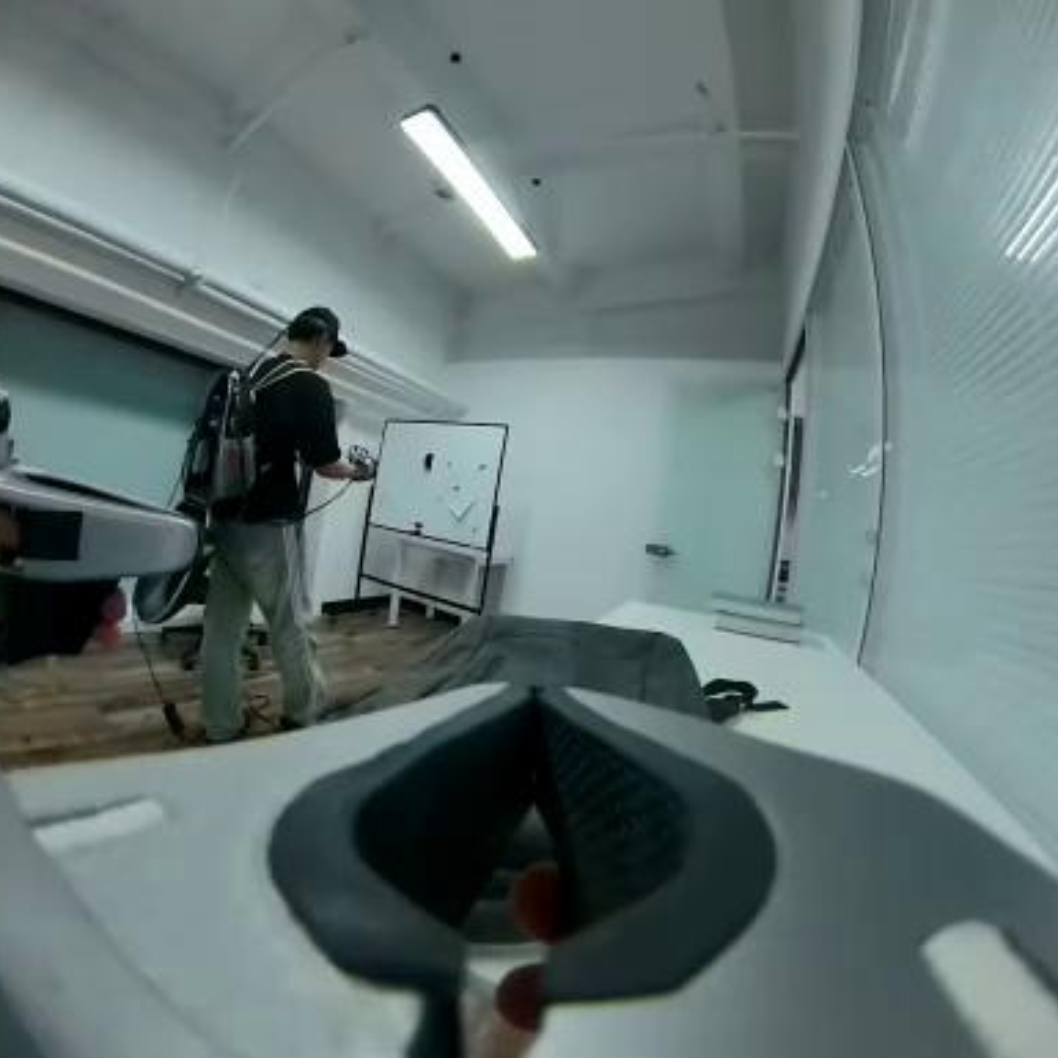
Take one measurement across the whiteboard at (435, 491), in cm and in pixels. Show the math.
Physical size ~ 91.0 cm
Opposite edges: (428, 537), (447, 423)
Size in the image = sqrt((447 - 428)**2 + (537 - 423)**2) = 116 px
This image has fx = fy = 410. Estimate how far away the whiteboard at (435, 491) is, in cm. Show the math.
Distance = focal length * physical size / size in the image = 410 * 91.0 / 116 = 321.6 cm
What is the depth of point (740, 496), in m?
2.914
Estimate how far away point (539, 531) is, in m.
3.526
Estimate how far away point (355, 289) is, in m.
3.164
